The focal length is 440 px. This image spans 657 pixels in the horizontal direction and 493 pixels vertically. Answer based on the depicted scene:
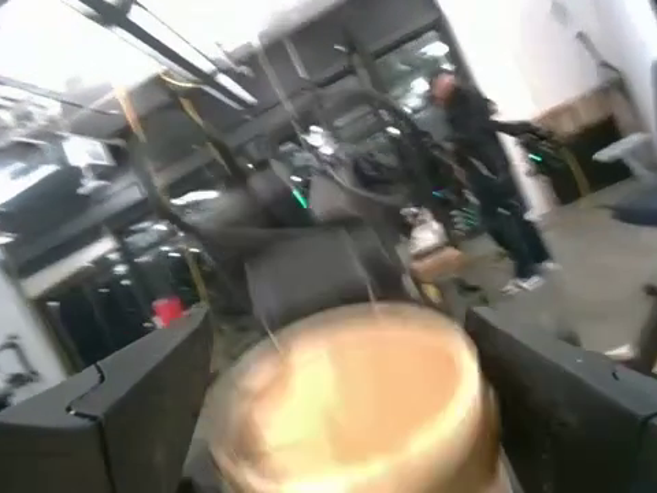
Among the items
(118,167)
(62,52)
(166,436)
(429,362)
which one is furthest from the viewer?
(118,167)

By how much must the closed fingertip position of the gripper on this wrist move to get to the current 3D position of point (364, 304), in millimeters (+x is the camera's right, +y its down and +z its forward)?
(9, 2, 57)

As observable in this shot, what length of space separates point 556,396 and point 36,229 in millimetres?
5389

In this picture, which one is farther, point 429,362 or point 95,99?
point 95,99

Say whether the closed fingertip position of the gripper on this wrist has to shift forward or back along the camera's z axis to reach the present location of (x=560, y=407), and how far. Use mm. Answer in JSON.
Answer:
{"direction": "back", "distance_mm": 34}

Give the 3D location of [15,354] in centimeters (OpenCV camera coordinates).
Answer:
(-300.1, 103.1, 404.6)

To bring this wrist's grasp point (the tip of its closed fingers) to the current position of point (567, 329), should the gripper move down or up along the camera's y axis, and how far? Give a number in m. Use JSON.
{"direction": "down", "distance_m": 0.433}

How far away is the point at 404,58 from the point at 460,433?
4.190 metres

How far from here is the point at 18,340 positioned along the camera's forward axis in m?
4.151

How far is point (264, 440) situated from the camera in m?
0.093

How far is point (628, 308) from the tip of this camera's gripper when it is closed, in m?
2.793

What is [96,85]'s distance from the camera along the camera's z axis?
12.405ft

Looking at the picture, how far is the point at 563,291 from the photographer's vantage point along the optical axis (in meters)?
2.959

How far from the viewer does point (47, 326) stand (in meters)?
4.509

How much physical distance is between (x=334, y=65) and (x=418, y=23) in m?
0.790

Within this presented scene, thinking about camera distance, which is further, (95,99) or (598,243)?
(95,99)

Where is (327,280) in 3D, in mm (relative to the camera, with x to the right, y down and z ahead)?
(0, 13, 170)

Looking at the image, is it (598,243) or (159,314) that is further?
(159,314)

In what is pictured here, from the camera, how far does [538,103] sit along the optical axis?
395.3 cm

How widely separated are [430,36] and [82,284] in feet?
13.673

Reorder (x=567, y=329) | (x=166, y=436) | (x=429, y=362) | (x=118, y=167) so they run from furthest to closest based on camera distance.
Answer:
(x=118, y=167) → (x=567, y=329) → (x=429, y=362) → (x=166, y=436)

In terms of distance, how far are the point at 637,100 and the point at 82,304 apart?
5486 millimetres

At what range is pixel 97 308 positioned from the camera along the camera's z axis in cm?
454.4

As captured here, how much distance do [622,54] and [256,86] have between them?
3008 millimetres

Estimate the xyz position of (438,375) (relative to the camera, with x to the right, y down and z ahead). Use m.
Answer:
(0.023, 0.027, 0.094)

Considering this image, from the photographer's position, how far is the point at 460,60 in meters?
3.909

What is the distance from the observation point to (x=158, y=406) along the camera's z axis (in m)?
0.072
